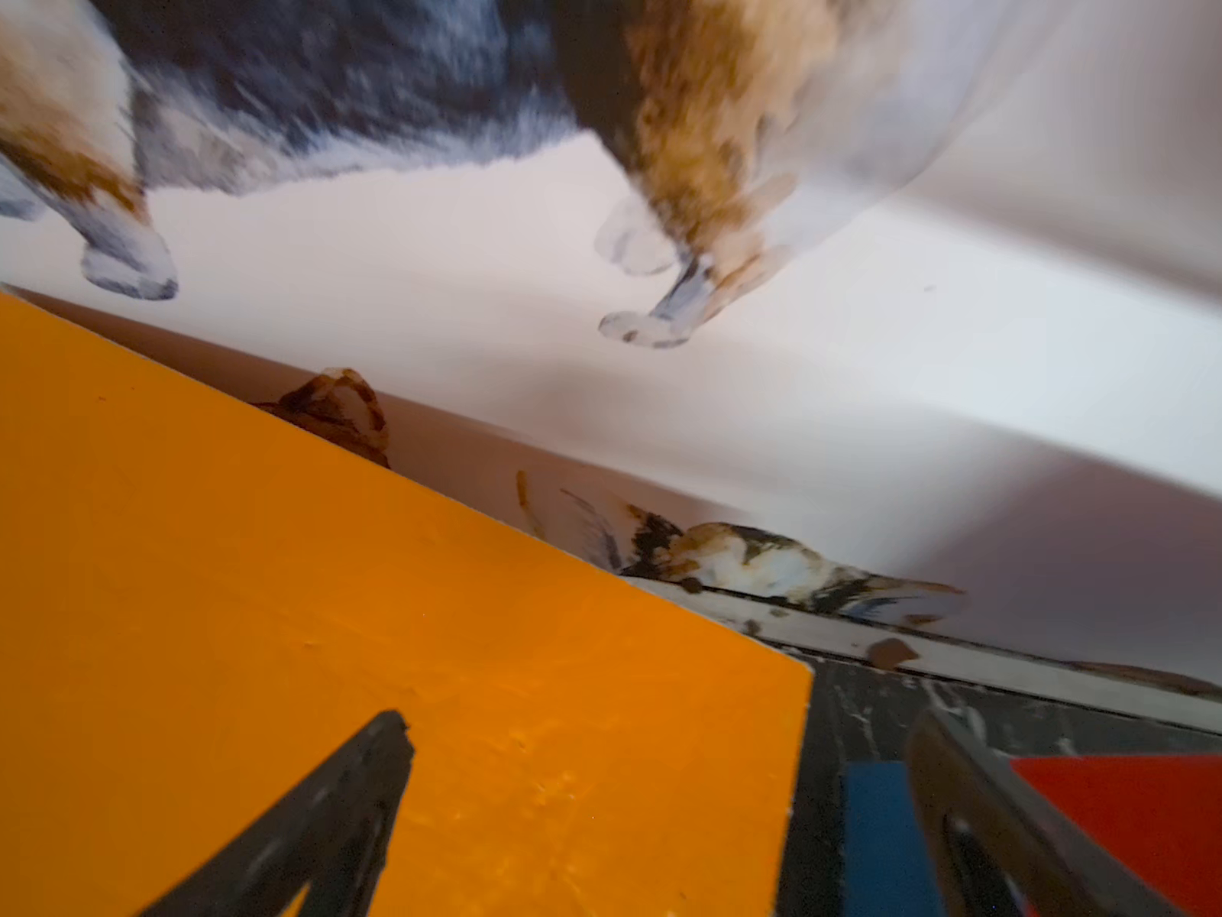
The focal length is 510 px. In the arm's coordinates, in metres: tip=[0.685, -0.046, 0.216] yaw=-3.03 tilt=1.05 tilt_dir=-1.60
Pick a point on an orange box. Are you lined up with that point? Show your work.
Orange box: pixel (208, 590)
Where the gripper would land if lowered straight down: (605, 761)
Error right in the picture ≈ -0.125 m
Error up in the picture ≈ 0.042 m
Picture right, in the arm's axes = (cos(yaw), sin(yaw)) = (cos(-3.03), sin(-3.03)) = (-0.994, -0.111)
Picture up, in the arm's axes = (-sin(yaw), cos(yaw)) = (0.111, -0.994)
Move = error right × picture right + error up × picture up = -0.125 × (-0.994, -0.111) + 0.042 × (0.111, -0.994) = (0.129, -0.028) m
Target = tip + move = (0.685, -0.046) + (0.129, -0.028) = (0.814, -0.074) m
Distance to move = √(0.129² + (-0.028)²) = 0.132 m
Lined up (within 0.02 m)? 0.132 ≥ 0.02, so no
